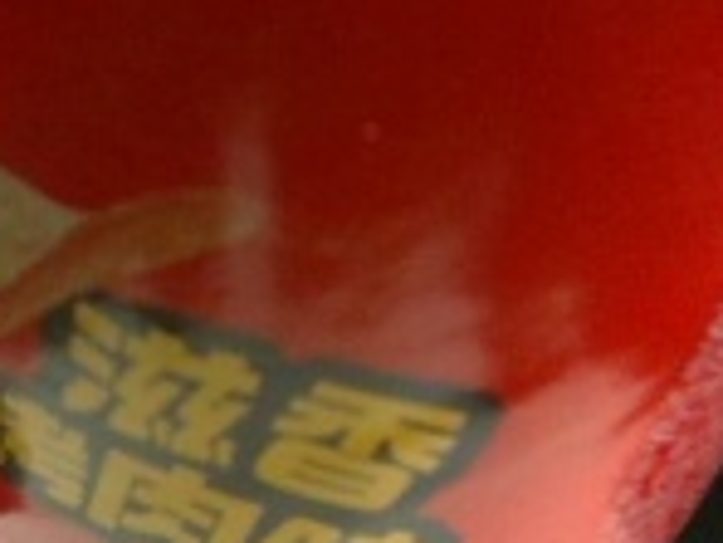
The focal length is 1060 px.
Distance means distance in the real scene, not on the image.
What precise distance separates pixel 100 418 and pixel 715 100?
32 mm

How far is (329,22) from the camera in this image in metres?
0.04

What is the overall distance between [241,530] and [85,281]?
18 millimetres

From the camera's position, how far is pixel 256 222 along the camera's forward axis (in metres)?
0.04

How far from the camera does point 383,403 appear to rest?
0.168ft

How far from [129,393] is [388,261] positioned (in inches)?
0.59

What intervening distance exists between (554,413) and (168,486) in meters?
0.02

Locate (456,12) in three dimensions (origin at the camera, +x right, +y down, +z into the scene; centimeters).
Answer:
(0.3, -0.9, 3.8)

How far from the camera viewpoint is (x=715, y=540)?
94mm

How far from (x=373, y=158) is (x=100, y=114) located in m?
0.01

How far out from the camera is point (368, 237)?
0.04m

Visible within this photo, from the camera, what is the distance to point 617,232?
0.154ft

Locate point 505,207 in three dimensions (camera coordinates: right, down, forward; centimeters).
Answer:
(0.6, -0.3, 4.5)

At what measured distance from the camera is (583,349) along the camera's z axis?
0.05m

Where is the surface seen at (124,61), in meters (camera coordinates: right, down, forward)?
(-0.009, -0.008, 0.040)

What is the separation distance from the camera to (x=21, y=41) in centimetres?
4.0

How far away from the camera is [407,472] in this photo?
0.179 feet
